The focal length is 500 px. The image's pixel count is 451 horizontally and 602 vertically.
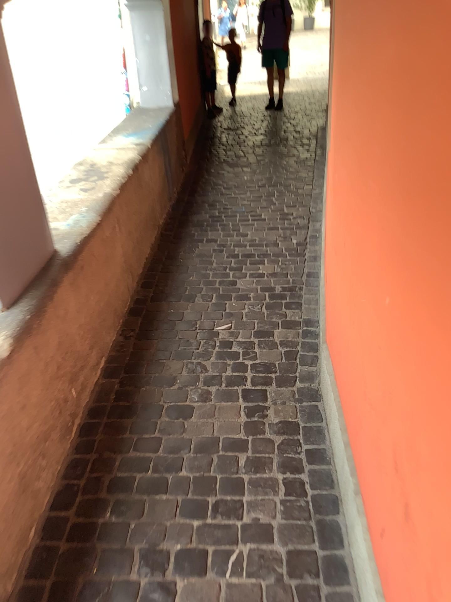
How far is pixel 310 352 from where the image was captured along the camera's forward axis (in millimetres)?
2320

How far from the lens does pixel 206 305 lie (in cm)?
274

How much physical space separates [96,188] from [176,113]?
2226 mm

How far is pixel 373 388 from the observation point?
1.21 meters

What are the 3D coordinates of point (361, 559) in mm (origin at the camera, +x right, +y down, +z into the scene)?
(380, 733, 1377)

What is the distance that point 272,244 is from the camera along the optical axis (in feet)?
11.1

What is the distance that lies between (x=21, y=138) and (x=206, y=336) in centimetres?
123

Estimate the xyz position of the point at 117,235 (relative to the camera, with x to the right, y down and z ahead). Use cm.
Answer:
(-57, -31, 264)

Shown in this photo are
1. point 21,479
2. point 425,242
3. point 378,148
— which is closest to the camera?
point 425,242

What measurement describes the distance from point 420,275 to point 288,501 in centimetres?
108

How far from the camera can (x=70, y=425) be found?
6.26ft

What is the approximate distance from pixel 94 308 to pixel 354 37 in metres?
1.49

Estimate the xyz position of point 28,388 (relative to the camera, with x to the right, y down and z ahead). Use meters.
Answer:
(-0.62, 0.29, 1.57)

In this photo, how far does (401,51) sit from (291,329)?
1.71 meters

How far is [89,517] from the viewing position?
1.64m

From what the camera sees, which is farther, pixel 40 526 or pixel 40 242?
pixel 40 242

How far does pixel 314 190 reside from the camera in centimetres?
428

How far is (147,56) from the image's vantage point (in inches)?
178

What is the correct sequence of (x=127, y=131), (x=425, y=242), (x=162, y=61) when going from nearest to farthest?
(x=425, y=242)
(x=127, y=131)
(x=162, y=61)

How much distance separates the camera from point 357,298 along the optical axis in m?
1.39

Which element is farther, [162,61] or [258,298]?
[162,61]

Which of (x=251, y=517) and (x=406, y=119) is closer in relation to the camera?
(x=406, y=119)

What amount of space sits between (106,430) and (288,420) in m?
0.72
